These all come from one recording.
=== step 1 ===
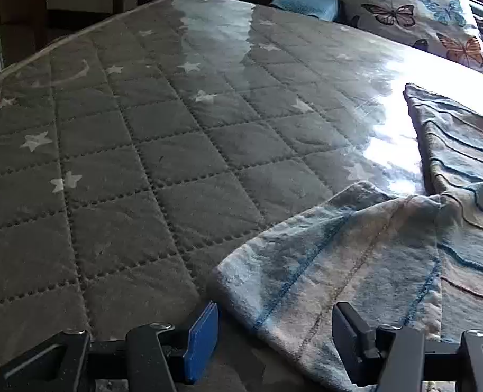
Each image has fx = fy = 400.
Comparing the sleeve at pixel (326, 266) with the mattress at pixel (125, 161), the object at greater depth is the mattress.
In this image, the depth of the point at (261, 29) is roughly 52.8 centimeters.
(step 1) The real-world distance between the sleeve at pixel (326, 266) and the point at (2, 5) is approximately 334.7 centimeters.
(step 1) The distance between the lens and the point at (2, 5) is 242.2 centimeters.
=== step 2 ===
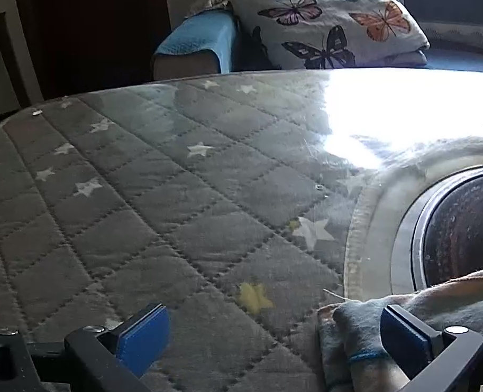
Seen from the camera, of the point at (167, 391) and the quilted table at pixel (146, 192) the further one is the quilted table at pixel (146, 192).
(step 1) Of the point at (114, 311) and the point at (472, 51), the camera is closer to the point at (114, 311).
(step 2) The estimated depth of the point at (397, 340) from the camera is 11.7 centimeters.
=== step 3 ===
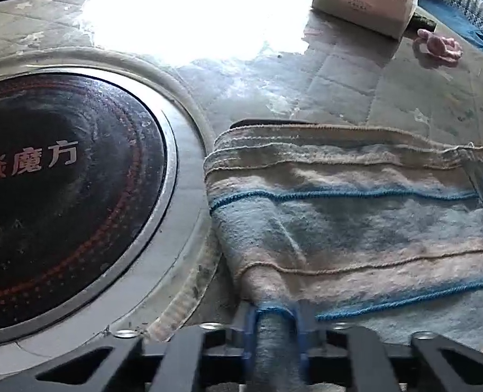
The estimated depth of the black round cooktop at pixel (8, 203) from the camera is 20.8 centimeters.
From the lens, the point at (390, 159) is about 22.7 centimeters away.
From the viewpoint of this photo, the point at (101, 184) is 22.6 centimeters away.
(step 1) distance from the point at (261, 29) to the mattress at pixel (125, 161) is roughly 36.1 centimeters
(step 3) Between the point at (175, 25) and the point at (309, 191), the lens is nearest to the point at (309, 191).
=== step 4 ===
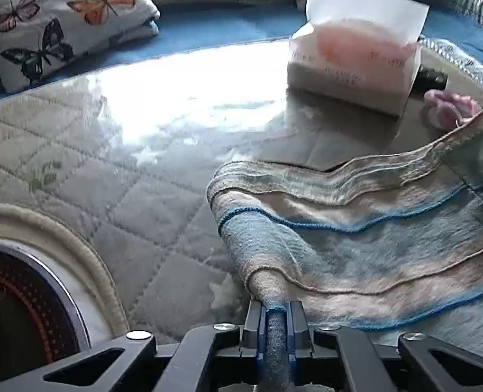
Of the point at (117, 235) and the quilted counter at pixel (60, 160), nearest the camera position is the point at (117, 235).
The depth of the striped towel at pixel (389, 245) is 21.3 centimeters.
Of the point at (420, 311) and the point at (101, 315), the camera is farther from the point at (101, 315).
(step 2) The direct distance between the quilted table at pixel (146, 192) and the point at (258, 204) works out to 9.0 centimeters.
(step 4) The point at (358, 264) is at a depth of 20.7 centimeters.
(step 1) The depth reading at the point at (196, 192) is 24.1 centimeters.
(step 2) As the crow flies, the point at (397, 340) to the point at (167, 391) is 11.0 centimeters.
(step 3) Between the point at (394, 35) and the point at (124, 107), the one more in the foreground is the point at (124, 107).
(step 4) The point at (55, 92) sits 40.4 centimeters from the camera.
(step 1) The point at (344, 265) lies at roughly 19.7 centimeters from the camera.
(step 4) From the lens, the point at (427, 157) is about 24.3 centimeters away.
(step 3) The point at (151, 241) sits 19.7 centimeters from the camera.
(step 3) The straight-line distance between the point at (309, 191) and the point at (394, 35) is 34.2 centimeters.
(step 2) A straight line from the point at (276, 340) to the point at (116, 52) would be 216.4 centimeters long.
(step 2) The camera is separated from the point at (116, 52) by 203.0 centimeters.
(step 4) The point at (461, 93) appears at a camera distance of 40.4 centimeters.
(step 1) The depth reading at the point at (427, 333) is 16.8 centimeters.
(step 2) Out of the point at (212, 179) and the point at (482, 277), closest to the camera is the point at (482, 277).
